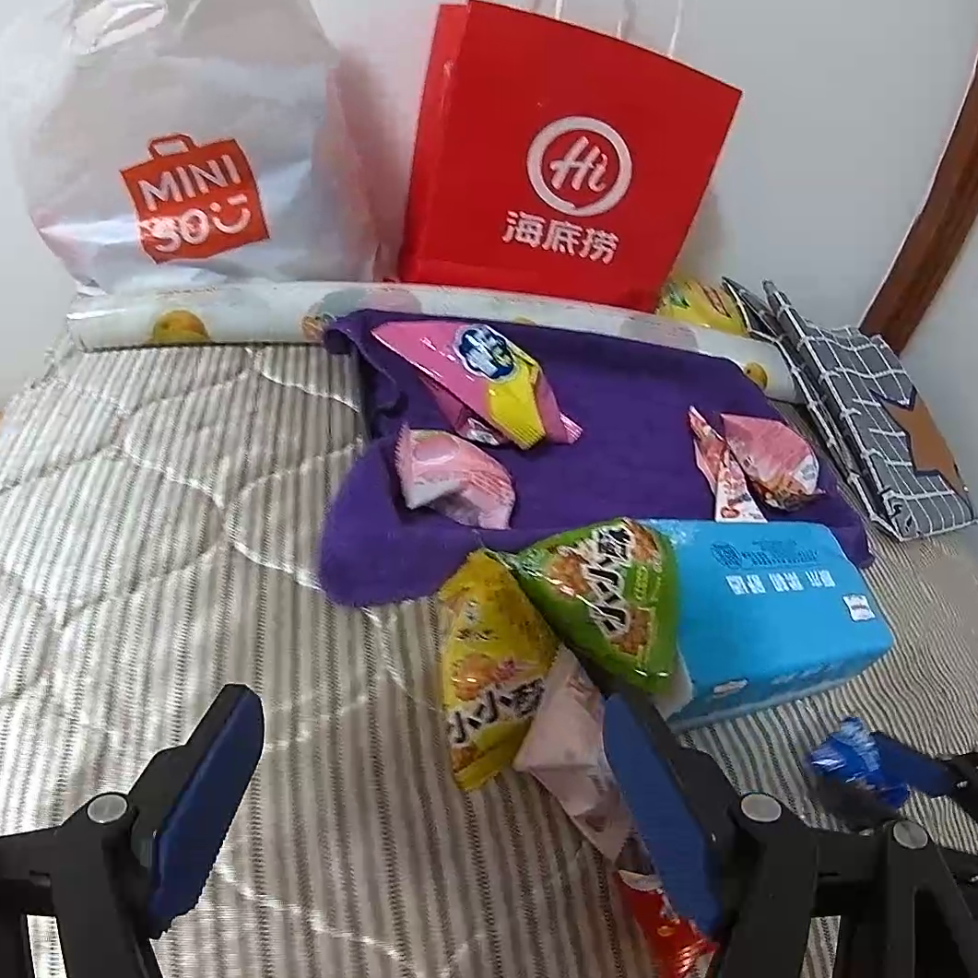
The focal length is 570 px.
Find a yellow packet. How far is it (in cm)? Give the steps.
Location: (494, 690)
Edges: (439, 671), (549, 671)
Span in pixels = 549 − 439 = 110 px
Physical span ≈ 4.2 cm
Depth = focal length × physical span / span in pixels = 570 × 4.2 / 110 = 21.8 cm
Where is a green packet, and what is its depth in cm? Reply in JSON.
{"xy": [605, 603], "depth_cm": 20.2}
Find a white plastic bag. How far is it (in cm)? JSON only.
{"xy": [185, 137], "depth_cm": 25.9}
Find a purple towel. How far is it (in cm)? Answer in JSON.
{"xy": [628, 460], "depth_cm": 35.4}
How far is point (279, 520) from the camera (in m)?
0.278
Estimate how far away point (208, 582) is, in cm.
24.6
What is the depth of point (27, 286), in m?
0.427
